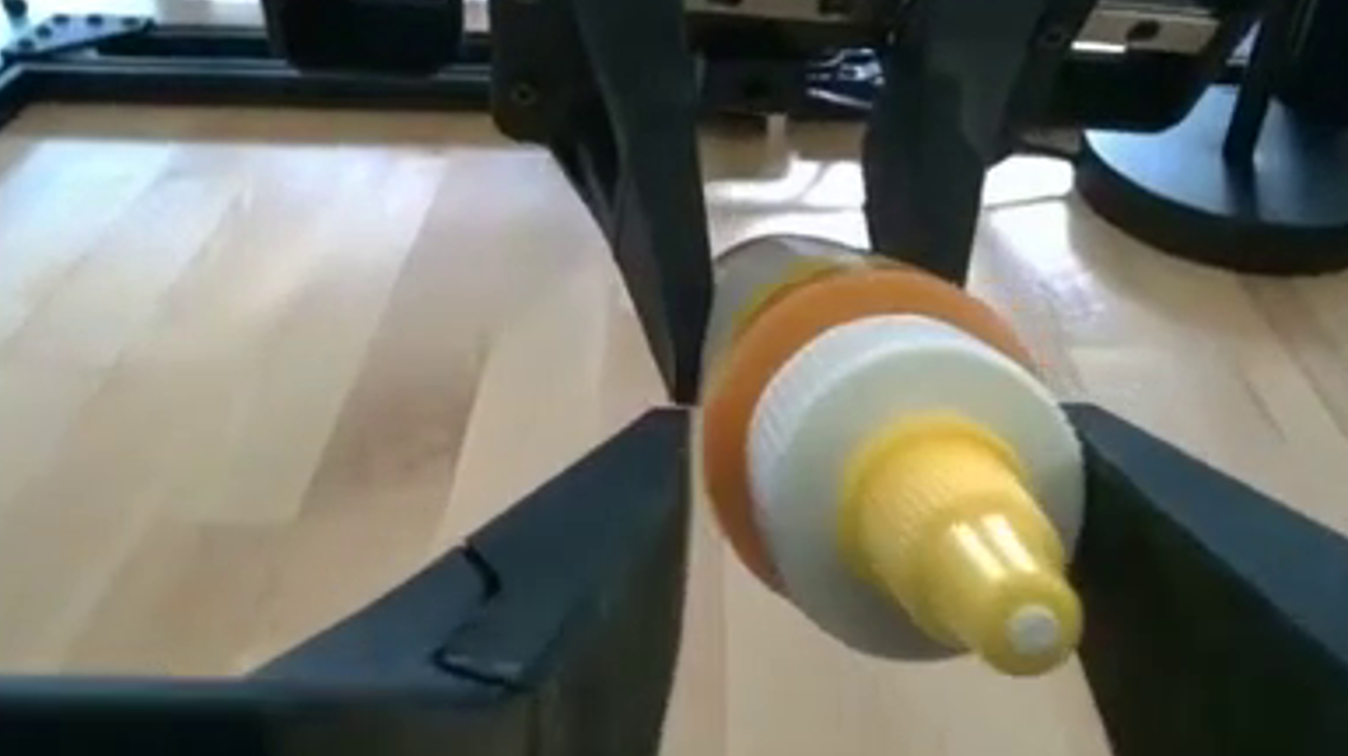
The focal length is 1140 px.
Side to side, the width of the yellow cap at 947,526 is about 0.5 inches.
